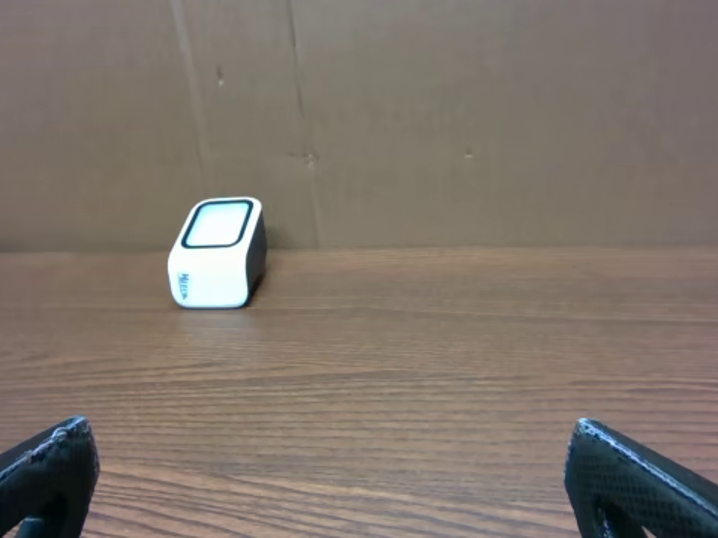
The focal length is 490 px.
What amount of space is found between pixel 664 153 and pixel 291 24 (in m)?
0.440

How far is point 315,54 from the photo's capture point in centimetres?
56.3

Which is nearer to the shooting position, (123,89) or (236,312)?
(236,312)

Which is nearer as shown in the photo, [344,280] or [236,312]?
[236,312]

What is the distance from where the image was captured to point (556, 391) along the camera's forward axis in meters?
0.379

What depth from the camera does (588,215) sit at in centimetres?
59.1

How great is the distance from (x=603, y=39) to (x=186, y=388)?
1.750 feet

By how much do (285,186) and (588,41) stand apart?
1.243 feet

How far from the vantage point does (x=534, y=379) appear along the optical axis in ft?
1.291

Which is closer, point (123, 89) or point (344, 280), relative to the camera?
point (344, 280)

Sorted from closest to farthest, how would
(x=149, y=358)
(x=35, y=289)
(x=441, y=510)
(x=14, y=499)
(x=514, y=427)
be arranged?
(x=14, y=499)
(x=441, y=510)
(x=514, y=427)
(x=149, y=358)
(x=35, y=289)

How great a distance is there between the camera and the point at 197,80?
0.596 meters

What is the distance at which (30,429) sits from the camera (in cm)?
37.4

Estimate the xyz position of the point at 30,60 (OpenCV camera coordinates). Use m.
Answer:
(-0.443, -0.282, 0.623)

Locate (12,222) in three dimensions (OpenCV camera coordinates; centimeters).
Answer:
(-56.0, -7.5, 74.7)

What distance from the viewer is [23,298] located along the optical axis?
1.928ft

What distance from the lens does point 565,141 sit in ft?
1.839

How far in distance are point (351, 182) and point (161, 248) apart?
0.312m

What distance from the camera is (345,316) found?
0.497m

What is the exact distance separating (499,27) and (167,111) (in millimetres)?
415

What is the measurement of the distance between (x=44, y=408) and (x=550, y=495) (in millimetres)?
395

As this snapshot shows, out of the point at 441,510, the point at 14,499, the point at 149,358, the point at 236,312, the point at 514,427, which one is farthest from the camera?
the point at 236,312

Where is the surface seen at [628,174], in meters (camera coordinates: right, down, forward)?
(0.303, -0.107, 0.564)
